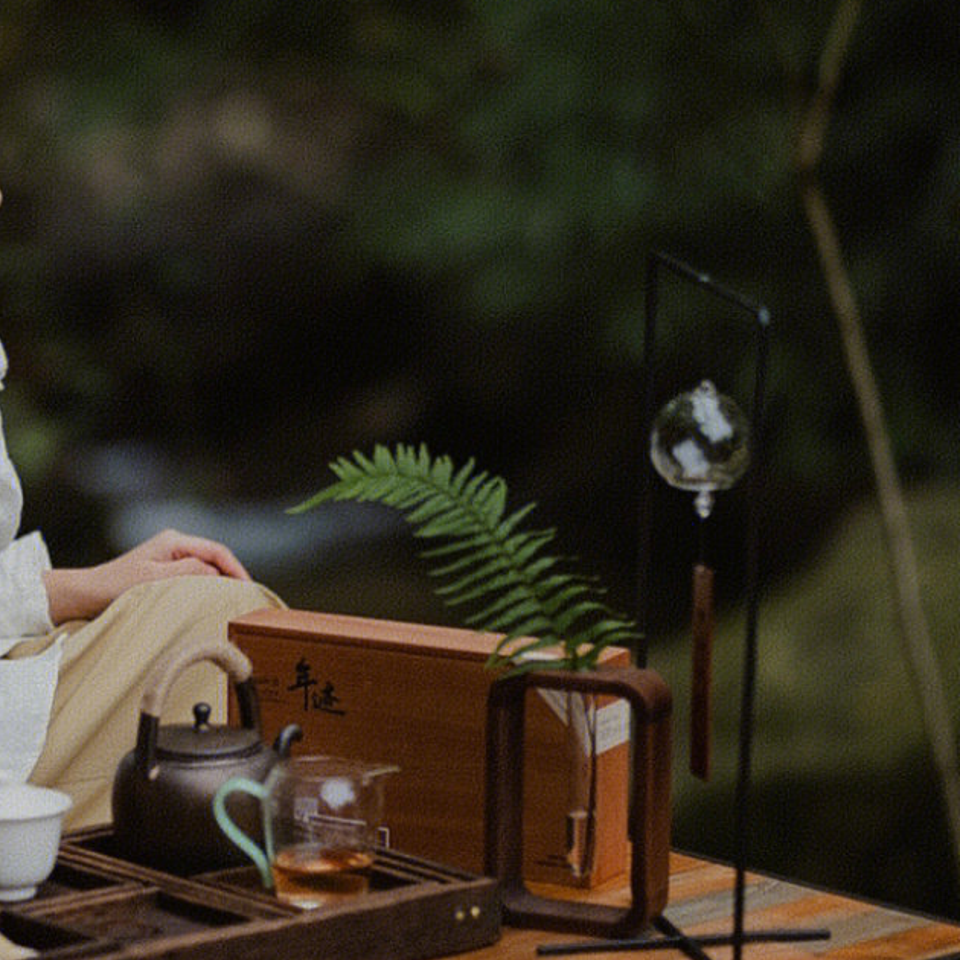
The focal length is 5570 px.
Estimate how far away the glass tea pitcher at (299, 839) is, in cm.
375.8
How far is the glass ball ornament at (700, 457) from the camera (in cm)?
378.7
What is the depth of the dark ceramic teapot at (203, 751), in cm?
379.8
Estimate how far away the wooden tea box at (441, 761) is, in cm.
398.6
